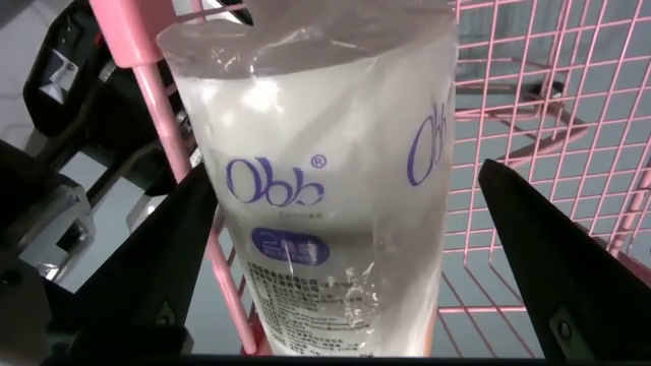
What's the range from the camera to the point at [17, 236]?
[A] 178 mm
[B] 381 mm
[C] 260 mm
=> C
How much further from the camera does the point at [118, 205] appear to be than the point at [80, 140]?
[A] 148 mm
[B] 252 mm
[C] 87 mm
[D] 428 mm
=> B
Tell me the distance from the viewpoint to the point at [90, 130].
[A] 921 mm
[B] 393 mm
[C] 601 mm
[D] 1410 mm
=> C
Estimate the distance from the camera to the point at [137, 209].
[A] 3244 mm
[B] 1971 mm
[C] 727 mm
[D] 1197 mm
=> C
Check whether the distance from the camera to the point at [101, 81] exceeds 860 mm.
[A] Yes
[B] No
=> B
What's the camera's distance to the point at [72, 95]?
[A] 1184 mm
[B] 2279 mm
[C] 319 mm
[D] 615 mm
=> D
